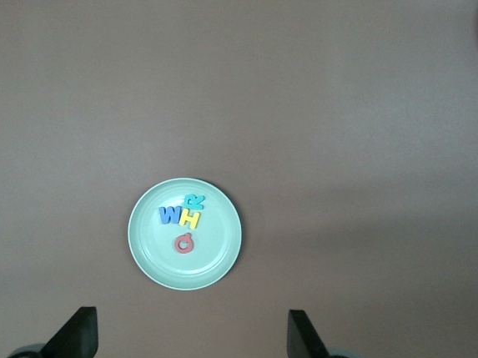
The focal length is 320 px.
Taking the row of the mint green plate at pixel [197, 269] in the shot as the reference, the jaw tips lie below it.
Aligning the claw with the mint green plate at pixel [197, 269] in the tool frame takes 2 cm to the left and 10 cm down.
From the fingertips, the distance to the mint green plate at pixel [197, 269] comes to 43 cm.
